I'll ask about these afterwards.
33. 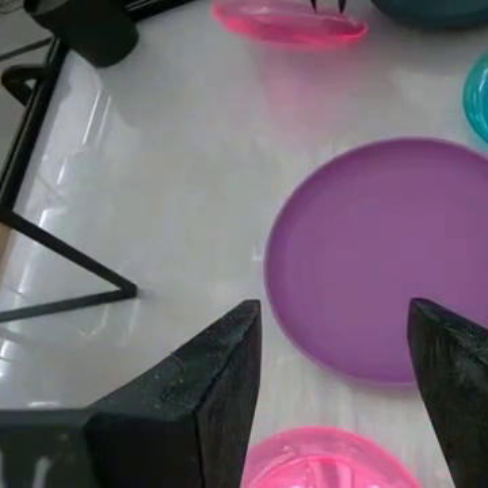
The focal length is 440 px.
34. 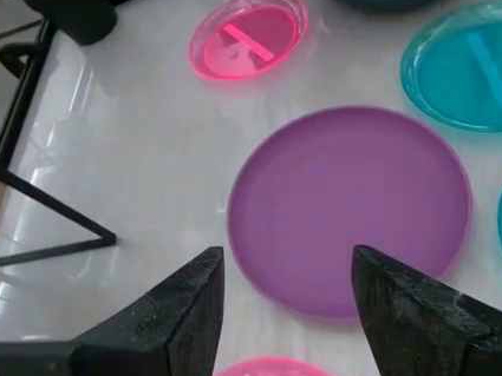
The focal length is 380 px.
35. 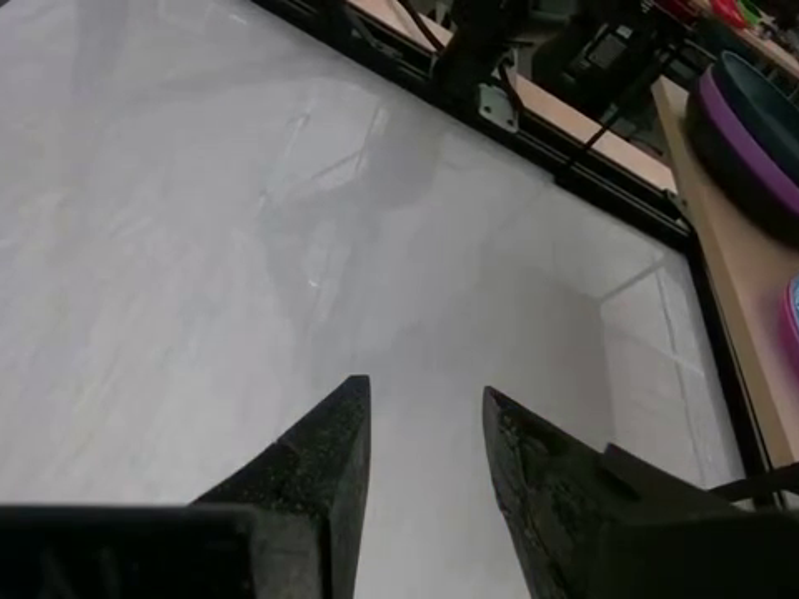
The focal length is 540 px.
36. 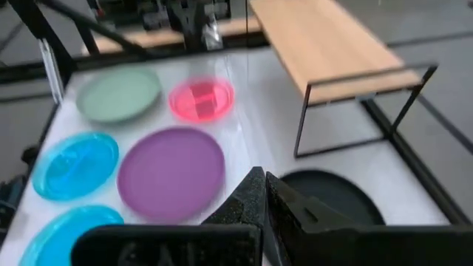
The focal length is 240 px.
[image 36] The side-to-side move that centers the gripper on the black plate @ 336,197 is 15.7 centimeters right.
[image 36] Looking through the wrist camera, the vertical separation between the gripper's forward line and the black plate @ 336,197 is 18.6 centimeters down.
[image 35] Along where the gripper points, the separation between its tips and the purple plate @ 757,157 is 29.3 centimeters.
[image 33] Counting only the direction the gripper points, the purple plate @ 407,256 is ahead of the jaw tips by 21.2 centimeters.
